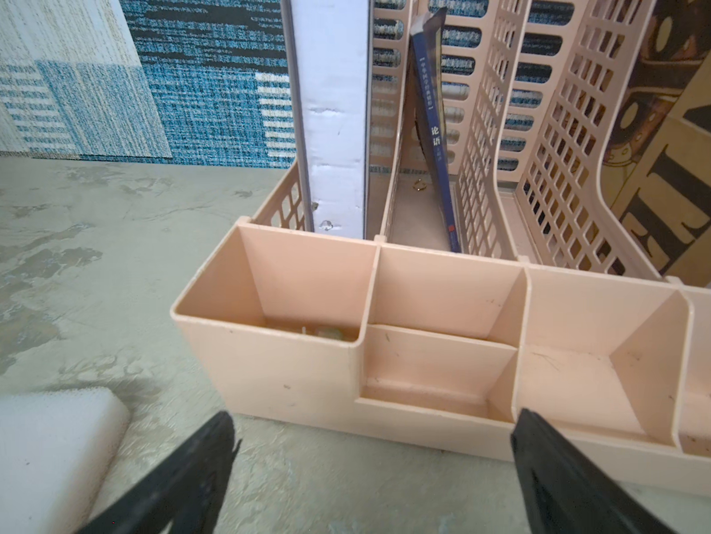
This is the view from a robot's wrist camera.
Q: What's the distance from the claw tips to the peach desk organizer at column 279, row 370 in centimeters?
A: Approx. 6.8 cm
